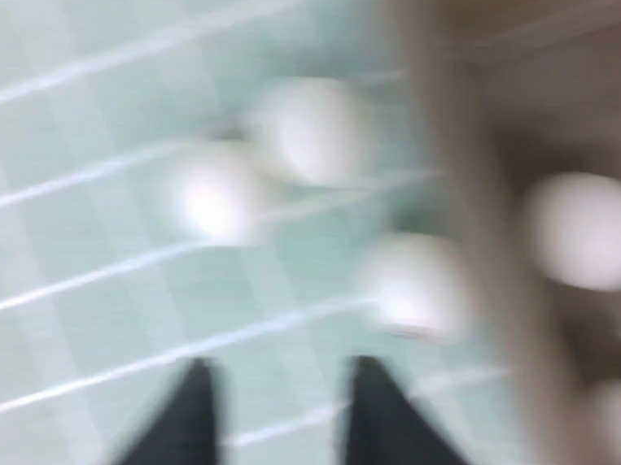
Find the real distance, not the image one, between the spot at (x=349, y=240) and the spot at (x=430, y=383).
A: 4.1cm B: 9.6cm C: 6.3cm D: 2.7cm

C

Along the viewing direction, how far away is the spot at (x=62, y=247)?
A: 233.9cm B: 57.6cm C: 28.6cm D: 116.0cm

C

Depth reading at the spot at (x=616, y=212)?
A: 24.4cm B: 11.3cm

A

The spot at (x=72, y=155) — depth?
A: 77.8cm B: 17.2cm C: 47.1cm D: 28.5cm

D

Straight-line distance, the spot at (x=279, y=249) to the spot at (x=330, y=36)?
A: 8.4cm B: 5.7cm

A

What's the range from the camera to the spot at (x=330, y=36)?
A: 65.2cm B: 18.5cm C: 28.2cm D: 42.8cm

C

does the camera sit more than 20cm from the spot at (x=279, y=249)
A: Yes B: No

A

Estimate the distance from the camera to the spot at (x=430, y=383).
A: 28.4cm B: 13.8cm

A

